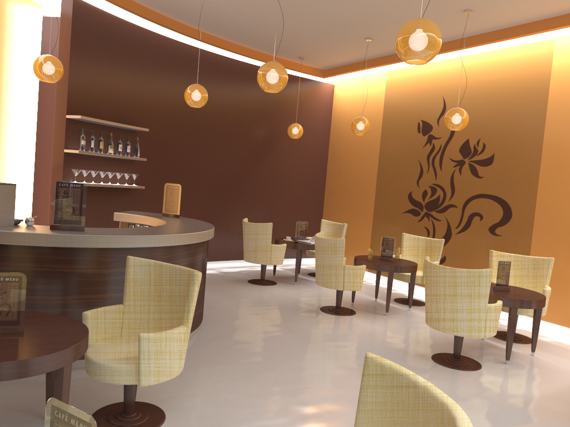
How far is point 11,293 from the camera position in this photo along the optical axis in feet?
8.89

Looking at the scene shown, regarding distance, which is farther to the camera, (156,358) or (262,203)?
(262,203)

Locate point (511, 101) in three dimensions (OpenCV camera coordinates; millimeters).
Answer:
(3254, -1613, 7098)

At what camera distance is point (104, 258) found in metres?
3.96

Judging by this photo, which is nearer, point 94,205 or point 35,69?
point 35,69

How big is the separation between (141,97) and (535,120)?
5720 millimetres

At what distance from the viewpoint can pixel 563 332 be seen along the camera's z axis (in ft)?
21.2

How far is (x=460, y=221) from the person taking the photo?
7.73 metres

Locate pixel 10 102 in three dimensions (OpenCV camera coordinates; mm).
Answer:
(-3603, -1456, 6474)

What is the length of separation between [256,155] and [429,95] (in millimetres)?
3303

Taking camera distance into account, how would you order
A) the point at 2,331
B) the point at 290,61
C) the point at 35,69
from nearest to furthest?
the point at 2,331
the point at 35,69
the point at 290,61

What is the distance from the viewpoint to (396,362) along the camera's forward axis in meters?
4.78

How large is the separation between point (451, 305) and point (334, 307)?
2238 mm

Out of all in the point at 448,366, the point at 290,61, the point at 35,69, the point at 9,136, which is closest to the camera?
the point at 448,366

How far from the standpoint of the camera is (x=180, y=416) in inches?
131

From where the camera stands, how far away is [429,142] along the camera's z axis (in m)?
8.29

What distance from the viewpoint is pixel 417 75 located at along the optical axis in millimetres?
8560

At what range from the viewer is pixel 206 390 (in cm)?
379

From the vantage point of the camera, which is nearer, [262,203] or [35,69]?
[35,69]

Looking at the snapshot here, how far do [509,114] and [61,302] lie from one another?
632 centimetres

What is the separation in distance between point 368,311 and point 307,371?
2568 mm

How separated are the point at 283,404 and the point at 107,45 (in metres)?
5.58

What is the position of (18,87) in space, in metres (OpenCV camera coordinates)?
(-3.55, -1.69, 6.57)
